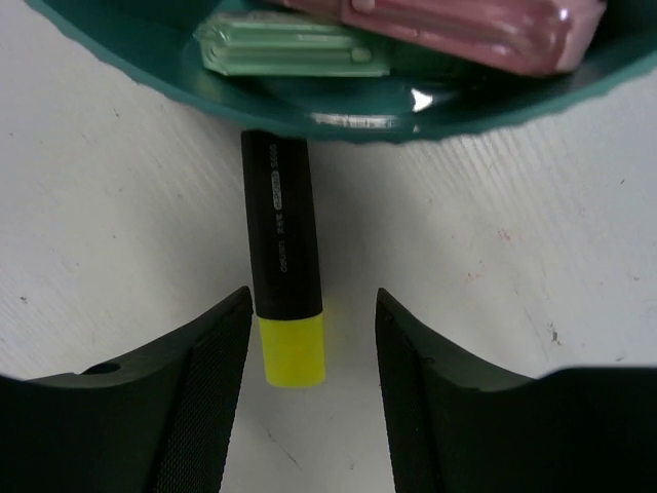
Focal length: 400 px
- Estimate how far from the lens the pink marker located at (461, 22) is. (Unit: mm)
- approximately 72 mm
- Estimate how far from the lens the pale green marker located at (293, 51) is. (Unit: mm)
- approximately 96 mm
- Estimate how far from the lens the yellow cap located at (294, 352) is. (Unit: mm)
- approximately 166 mm
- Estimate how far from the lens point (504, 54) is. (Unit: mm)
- approximately 69 mm
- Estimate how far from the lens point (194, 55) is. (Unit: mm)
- approximately 96 mm
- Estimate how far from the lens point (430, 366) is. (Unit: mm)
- approximately 80 mm
